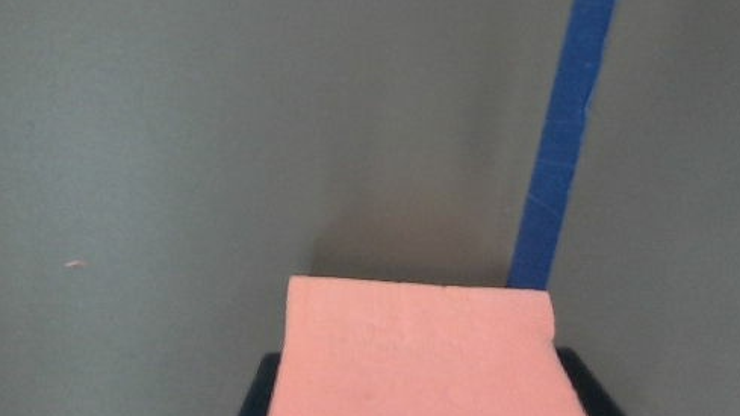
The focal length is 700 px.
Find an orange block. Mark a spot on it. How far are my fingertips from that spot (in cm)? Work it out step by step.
Where the fingertips would meet: at (416, 385), depth ≈ 16.0 cm
Orange block: at (416, 389), depth ≈ 11.4 cm
Forward = object depth − fingertip depth = 11.4 − 16.0 = -4.6 cm
Right of the fingertips ≈ -0.3 cm
Down from the fingertips ≈ -1.6 cm
Total distance = √(forward² + right² + down²) = √((-4.6)² + (-0.3)² + (-1.6)²) = 4.9 cm
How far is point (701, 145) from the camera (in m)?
0.166
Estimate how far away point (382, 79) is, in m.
0.164
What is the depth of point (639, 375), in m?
0.177
